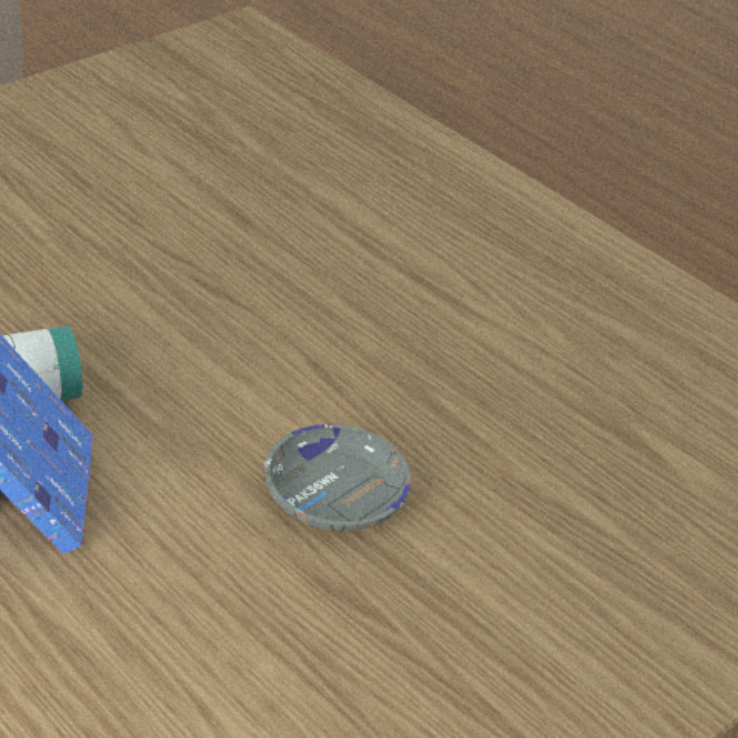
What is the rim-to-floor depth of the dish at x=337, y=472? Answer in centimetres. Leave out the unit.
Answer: 1.3
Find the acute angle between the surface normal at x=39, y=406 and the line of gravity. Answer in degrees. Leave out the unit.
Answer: 55
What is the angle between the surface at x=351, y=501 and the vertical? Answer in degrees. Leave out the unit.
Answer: 90
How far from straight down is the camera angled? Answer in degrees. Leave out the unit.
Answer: 51
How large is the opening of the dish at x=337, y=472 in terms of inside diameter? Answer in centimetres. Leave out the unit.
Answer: 9.0
